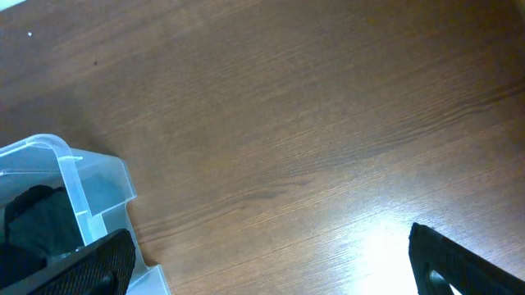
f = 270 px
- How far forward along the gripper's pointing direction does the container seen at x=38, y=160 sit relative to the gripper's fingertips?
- 20 centimeters
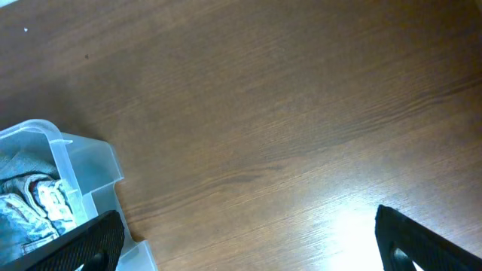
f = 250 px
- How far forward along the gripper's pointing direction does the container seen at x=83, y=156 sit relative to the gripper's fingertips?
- 18 centimeters
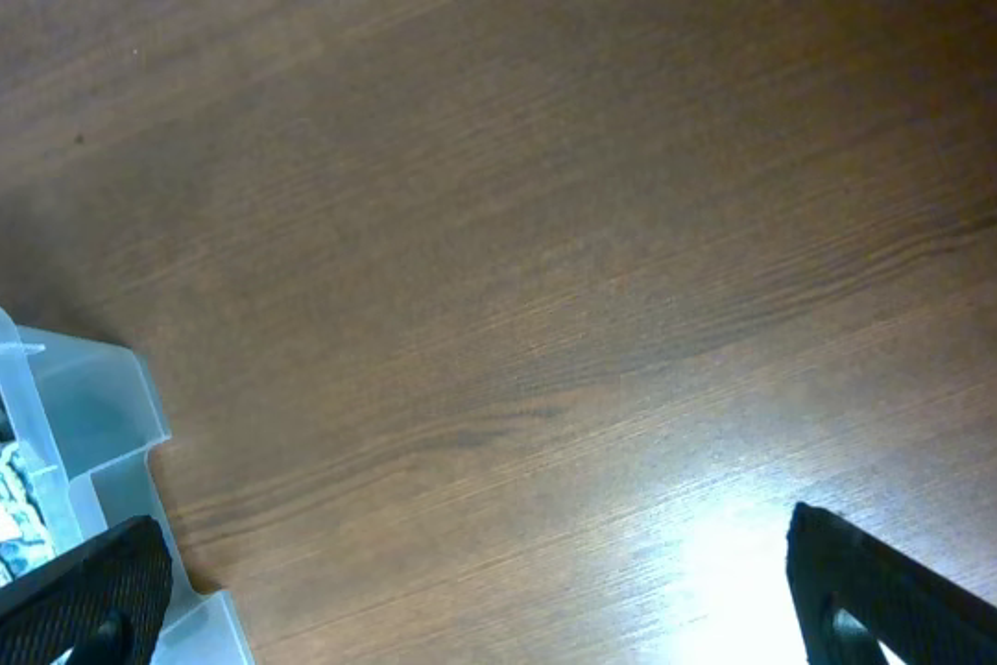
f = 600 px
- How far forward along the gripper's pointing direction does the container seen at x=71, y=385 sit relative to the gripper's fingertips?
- 18 centimeters
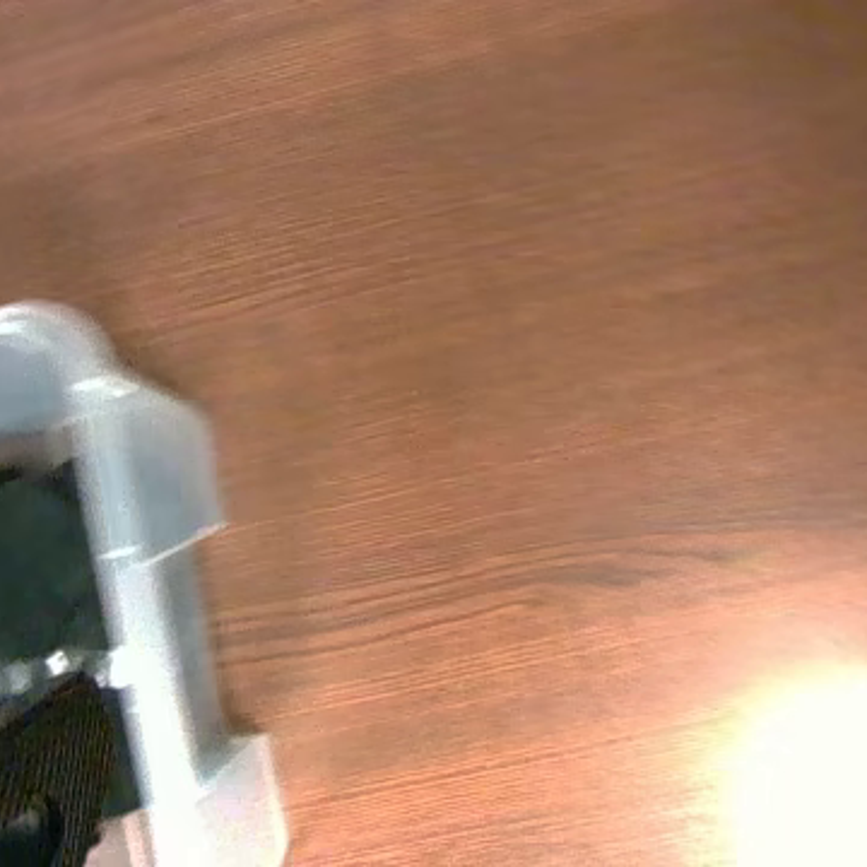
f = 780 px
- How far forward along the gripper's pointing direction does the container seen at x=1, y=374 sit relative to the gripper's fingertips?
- 21 centimeters
